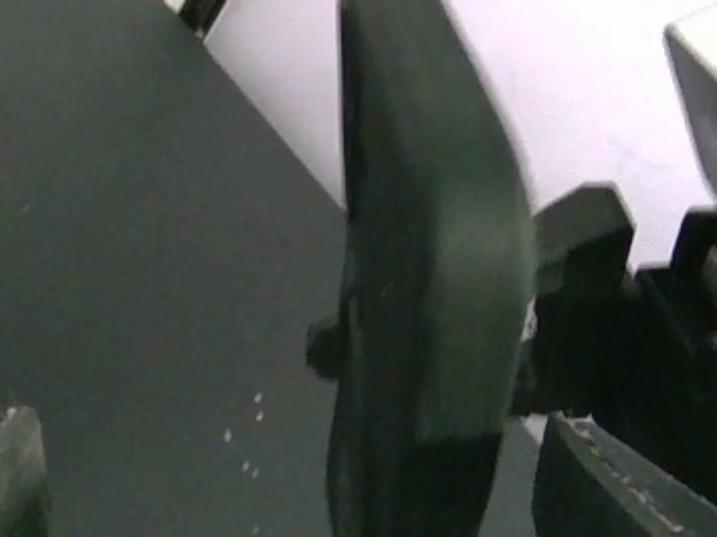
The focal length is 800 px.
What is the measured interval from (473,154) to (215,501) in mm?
401

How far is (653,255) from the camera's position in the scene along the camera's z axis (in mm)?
645

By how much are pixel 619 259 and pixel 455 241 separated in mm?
116

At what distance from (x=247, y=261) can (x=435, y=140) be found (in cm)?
51.9

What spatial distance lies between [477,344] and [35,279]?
43.4 cm

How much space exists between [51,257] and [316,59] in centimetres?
38.3

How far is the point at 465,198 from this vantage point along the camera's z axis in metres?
0.084

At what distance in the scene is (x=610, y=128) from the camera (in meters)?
0.639

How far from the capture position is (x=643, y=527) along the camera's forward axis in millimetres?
74

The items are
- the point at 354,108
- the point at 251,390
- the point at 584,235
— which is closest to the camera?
the point at 354,108

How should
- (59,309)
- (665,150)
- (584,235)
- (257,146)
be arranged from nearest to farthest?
1. (584,235)
2. (59,309)
3. (665,150)
4. (257,146)

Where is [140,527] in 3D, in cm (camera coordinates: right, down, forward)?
(-11.3, 13.3, 41.2)

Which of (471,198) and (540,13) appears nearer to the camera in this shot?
(471,198)

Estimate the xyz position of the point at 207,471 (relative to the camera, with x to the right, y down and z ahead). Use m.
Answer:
(-0.087, 0.115, 0.459)

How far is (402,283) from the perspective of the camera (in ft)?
0.314

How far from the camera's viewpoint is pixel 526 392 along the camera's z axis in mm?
217

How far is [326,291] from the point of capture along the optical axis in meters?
0.631

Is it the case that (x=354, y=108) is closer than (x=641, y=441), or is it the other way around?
(x=354, y=108)

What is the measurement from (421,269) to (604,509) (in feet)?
0.097

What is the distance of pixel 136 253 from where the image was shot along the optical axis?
534mm

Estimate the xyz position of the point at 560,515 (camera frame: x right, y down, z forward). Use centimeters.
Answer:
(2.1, 2.6, 8.8)

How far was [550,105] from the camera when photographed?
66.0cm

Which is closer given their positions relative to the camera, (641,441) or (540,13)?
(641,441)
